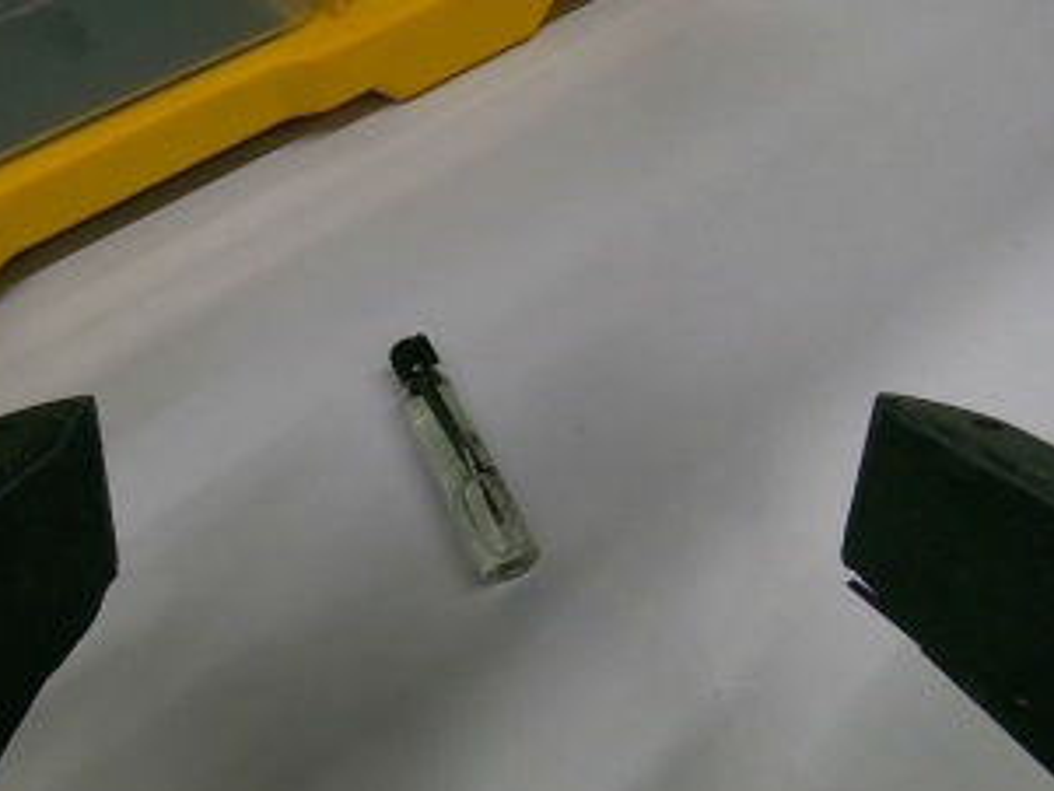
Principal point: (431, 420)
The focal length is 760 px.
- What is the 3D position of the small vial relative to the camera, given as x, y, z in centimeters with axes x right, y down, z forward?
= (0.7, 1.1, 13.6)
